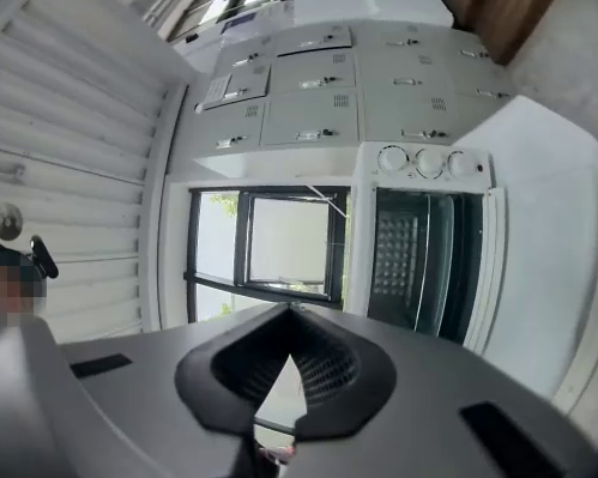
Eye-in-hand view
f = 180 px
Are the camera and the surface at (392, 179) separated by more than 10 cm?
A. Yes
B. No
A. Yes
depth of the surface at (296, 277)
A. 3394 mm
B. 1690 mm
B. 1690 mm
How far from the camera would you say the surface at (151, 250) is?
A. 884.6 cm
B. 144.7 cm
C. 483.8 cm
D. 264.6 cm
B. 144.7 cm
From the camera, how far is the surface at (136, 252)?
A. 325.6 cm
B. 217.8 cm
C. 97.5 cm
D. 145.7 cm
D. 145.7 cm
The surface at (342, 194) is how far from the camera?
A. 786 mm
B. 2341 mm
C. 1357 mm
C. 1357 mm
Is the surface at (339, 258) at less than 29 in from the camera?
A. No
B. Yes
A. No
